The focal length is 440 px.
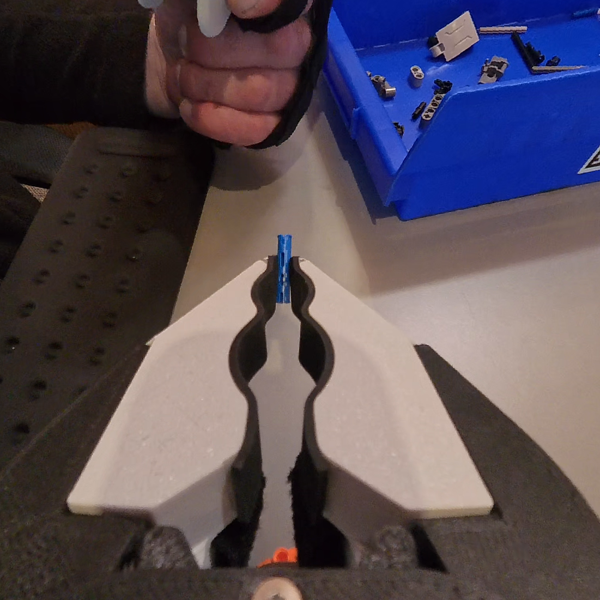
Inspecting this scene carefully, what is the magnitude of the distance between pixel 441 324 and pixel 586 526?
19.6 centimetres

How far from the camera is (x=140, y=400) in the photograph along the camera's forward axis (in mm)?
79

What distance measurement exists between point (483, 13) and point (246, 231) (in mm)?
290

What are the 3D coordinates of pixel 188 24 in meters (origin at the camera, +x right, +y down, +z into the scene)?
(-0.056, -0.135, 0.214)

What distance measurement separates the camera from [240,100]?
225 mm

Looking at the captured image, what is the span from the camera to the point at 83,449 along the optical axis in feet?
0.23

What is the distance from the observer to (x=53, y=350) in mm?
223

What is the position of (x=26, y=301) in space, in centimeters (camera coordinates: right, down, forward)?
(-15.3, 0.1, 23.6)

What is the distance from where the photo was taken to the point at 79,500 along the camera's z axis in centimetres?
6.2

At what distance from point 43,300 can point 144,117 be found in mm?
161

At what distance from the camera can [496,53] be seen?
0.38 m

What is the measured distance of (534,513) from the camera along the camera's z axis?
0.211ft

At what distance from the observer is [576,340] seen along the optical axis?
25.0 cm

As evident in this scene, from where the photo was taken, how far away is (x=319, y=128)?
337mm

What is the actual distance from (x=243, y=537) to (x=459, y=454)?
16.1 cm

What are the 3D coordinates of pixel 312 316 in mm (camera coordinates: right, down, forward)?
(2, 4, 103)
